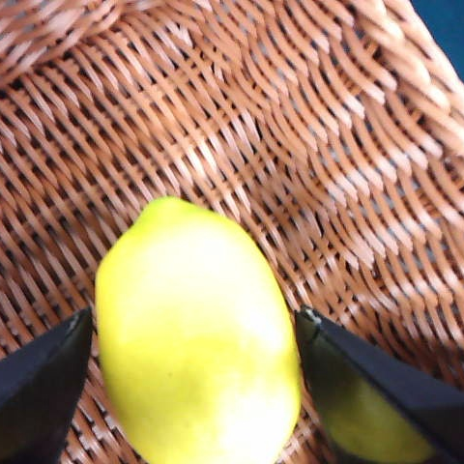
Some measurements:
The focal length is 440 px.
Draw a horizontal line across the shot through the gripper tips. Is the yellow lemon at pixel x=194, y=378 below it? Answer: Yes.
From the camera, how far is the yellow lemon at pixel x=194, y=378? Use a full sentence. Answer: The yellow lemon is at a depth of 10.8 centimeters.
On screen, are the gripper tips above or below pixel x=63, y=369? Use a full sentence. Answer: In the image, the gripper tips are above pixel x=63, y=369.
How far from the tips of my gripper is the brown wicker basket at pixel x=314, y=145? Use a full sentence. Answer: Right now, the brown wicker basket is 7.3 centimeters from the gripper tips.
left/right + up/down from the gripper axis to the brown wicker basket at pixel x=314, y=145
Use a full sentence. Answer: The sideways and vertical offset from the gripper's axis to the brown wicker basket at pixel x=314, y=145 is 4.1 centimeters right and 4.7 centimeters up.
